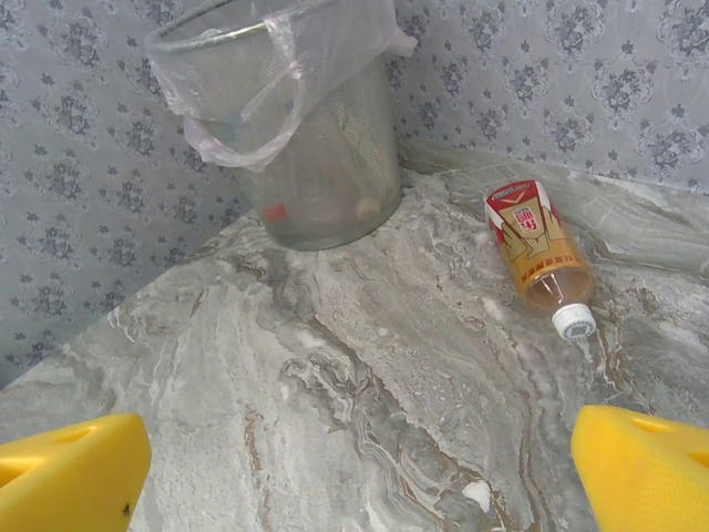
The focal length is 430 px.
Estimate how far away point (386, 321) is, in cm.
46.0
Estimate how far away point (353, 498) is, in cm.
33.8
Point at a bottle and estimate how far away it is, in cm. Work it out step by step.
Pixel: (538, 242)
Opposite edges: (513, 280), (574, 244)
Size in pixels = sqrt((574 - 513)**2 + (280 - 244)**2) = 71 px
Physical size ~ 6.2 cm
Distance from the camera = focal length * physical size / size in pixels = 430 * 6.2 / 71 = 37.5 cm
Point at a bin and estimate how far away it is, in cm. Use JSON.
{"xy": [310, 133], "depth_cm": 45.1}
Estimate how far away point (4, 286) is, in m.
0.568
